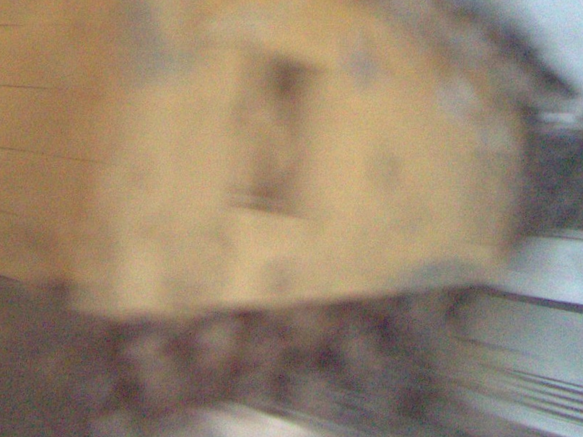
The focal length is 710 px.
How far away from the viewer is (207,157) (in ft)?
12.1

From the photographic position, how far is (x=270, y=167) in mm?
4972

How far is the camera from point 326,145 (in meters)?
5.02

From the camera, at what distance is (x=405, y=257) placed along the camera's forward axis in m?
6.39

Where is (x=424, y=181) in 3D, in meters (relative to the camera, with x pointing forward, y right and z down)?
(6.57, 1.23, -0.33)

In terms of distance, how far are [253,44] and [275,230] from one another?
68.9 inches

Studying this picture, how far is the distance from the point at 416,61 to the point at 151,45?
3.37 m

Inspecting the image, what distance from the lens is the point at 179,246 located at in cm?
374

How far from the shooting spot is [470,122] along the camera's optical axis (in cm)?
756

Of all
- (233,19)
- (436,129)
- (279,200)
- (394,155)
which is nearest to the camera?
(233,19)

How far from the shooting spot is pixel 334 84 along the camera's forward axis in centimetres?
503

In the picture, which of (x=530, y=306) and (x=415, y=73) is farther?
(x=415, y=73)

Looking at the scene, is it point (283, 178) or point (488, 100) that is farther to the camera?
point (488, 100)

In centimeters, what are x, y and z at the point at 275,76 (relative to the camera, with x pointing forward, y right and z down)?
(311, -7, -61)

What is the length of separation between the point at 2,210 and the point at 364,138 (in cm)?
303

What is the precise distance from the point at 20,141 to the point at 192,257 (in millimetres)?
1081

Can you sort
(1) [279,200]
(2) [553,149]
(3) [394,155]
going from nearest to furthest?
(1) [279,200] < (3) [394,155] < (2) [553,149]

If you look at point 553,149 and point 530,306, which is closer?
point 530,306

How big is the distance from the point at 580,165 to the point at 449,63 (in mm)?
4987

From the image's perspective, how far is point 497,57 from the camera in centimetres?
694

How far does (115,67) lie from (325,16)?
2.02 metres

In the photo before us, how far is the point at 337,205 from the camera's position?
5.21 metres

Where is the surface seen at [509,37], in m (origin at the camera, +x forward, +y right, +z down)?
(6.93, 2.16, -1.73)
